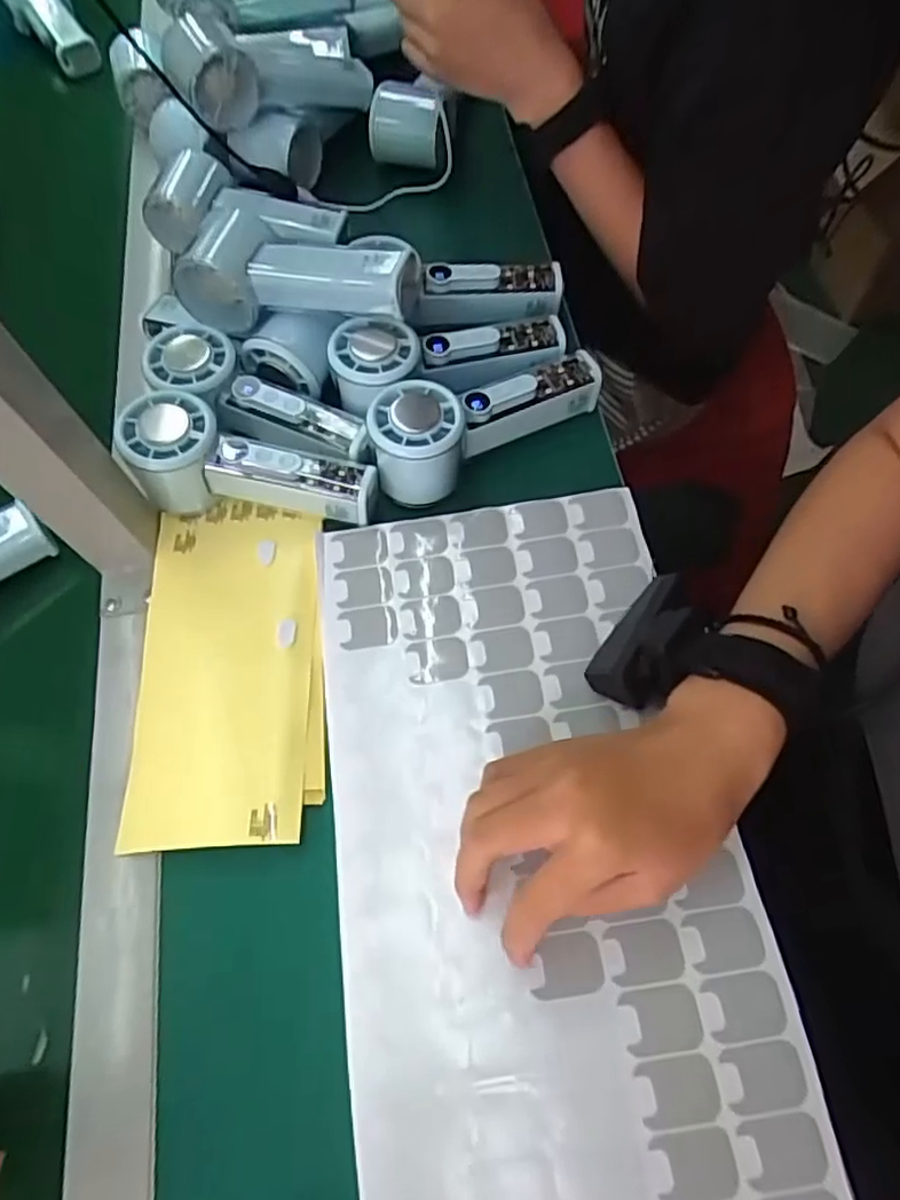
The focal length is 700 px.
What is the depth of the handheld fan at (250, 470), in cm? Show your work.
Opposite edges: (115, 422), (368, 523)
True size ≈ 17.2 cm
Size in pixels = √((368 − 115)² + (523 − 422)²) = 272 px
Depth = focal length × true size / size in pixels = 700 × 17.2 / 272 = 44.3 cm
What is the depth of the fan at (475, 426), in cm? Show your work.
Opposite edges: (369, 439), (601, 386)
True size ≈ 15.1 cm
Size in pixels = √((601 − 369)² + (439 − 386)²) = 238 px
Depth = focal length × true size / size in pixels = 700 × 15.1 / 238 = 44.4 cm
